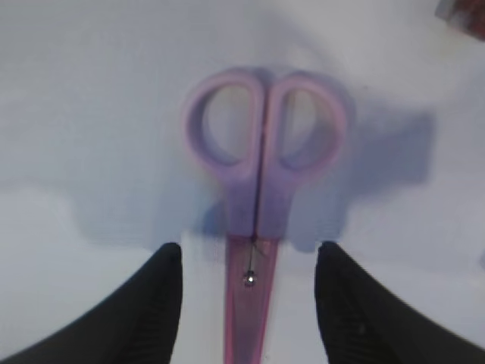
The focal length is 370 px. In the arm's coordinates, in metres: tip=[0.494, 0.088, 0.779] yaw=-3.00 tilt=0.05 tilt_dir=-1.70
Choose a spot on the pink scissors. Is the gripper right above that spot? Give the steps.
Pink scissors: pixel (260, 185)
Spot straight below the gripper: (248, 252)
Offset right in the picture ~ 0.004 m
Offset up in the picture ~ 0.025 m
Picture right, in the arm's axes = (cos(yaw), sin(yaw)) = (cos(-3.00), sin(-3.00)) = (-0.990, -0.141)
Picture up, in the arm's axes = (-sin(yaw), cos(yaw)) = (0.141, -0.990)
Move = offset right * picture right + offset up * picture up = 0.004 * (-0.990, -0.141) + 0.025 * (0.141, -0.990) = (0.000, -0.025) m
Target = tip + move = (0.494, 0.088) + (0.000, -0.025) = (0.494, 0.063) m
Distance to move = sqrt(0.000**2 + (-0.025)**2) = 0.025 m
Lined up (within 0.02 m)? 0.025 >= 0.02, so no
